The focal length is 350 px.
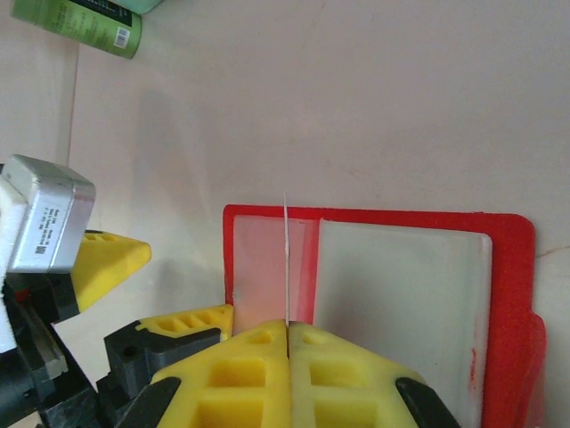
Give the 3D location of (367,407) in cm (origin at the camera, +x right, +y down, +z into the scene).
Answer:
(1.4, 3.3, 5.9)

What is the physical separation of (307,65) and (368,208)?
86 mm

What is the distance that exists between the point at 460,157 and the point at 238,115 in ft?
0.478

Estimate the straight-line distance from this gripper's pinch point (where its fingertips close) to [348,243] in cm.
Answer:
7.2

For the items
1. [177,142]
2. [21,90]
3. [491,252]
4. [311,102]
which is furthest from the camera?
[21,90]

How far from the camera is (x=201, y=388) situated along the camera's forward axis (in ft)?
0.200

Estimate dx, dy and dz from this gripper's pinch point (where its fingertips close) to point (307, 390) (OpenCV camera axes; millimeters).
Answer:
(3, -3, -34)

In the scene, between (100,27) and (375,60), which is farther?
(100,27)

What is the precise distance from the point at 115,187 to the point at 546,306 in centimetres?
40.5

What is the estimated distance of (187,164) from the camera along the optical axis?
27.4 cm

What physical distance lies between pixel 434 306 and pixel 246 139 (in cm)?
14.5

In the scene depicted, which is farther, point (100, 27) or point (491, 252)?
point (100, 27)

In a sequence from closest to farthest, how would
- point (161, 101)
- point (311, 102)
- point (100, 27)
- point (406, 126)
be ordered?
point (406, 126), point (311, 102), point (161, 101), point (100, 27)

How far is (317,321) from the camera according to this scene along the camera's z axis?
0.549ft

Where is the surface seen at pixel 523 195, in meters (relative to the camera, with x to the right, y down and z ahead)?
(0.076, -0.006, 0.110)

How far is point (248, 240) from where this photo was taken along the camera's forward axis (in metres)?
0.210

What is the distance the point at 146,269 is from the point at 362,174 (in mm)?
238

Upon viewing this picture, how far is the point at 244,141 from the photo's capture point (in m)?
0.221

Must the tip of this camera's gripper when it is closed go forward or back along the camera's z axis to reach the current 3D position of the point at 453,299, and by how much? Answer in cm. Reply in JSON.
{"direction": "forward", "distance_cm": 2.8}

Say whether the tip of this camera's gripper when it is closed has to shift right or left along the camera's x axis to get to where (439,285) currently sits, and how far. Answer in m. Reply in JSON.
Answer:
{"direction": "right", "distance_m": 0.055}

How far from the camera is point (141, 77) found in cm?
36.3

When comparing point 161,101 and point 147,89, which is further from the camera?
point 147,89

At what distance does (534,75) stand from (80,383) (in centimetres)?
20.9

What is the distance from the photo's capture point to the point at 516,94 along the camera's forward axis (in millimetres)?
113

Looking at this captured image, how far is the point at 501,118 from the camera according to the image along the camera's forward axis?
116 millimetres

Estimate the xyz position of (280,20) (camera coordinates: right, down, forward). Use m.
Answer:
(-0.001, -0.113, 0.203)

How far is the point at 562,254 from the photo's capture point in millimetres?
102
